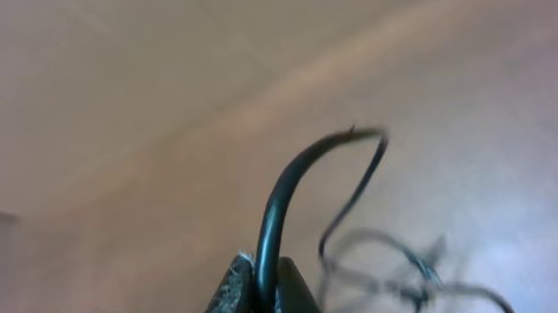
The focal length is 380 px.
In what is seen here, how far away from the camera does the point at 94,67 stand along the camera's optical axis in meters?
0.600

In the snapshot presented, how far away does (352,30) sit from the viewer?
1.981 ft

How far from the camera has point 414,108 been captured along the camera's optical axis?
0.528 meters

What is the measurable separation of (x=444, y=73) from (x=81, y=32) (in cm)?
52.1

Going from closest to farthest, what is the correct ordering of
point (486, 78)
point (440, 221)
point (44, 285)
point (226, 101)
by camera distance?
point (440, 221) < point (486, 78) < point (226, 101) < point (44, 285)

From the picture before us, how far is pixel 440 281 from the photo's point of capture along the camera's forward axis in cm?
43.4

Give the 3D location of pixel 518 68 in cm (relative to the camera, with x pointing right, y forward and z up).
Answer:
(29.8, 47.1, 11.0)

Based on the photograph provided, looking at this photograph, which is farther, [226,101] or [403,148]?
[226,101]

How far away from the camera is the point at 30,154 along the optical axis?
77.5 centimetres

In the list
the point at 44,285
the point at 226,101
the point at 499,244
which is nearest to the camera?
the point at 499,244

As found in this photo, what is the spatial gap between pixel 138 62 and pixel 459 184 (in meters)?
0.500

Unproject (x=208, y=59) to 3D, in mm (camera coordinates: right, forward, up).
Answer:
(-115, 618, 160)

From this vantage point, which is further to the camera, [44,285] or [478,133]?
[44,285]

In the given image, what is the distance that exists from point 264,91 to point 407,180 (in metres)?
0.314

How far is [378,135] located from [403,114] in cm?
4.5

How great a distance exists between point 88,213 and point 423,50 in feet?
2.585

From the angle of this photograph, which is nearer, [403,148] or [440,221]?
[440,221]

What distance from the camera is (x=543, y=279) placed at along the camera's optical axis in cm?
38.5

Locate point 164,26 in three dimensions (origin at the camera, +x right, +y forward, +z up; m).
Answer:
(-0.170, 0.552, 0.193)

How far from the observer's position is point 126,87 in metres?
0.646

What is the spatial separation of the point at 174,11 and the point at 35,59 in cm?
23.7

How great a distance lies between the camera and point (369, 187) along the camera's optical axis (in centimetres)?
52.3

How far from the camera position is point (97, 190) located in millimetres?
905
